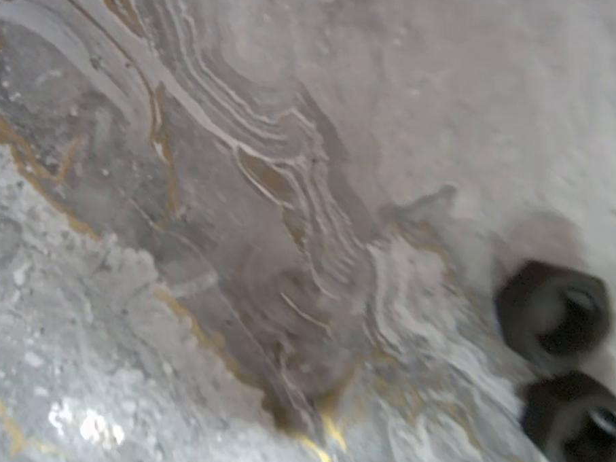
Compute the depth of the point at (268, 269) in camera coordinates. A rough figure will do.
11cm.
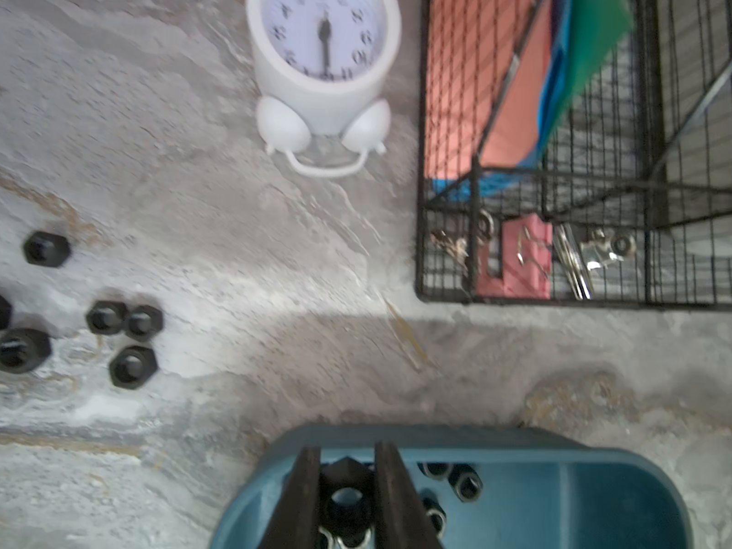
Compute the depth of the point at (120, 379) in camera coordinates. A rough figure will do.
16cm.
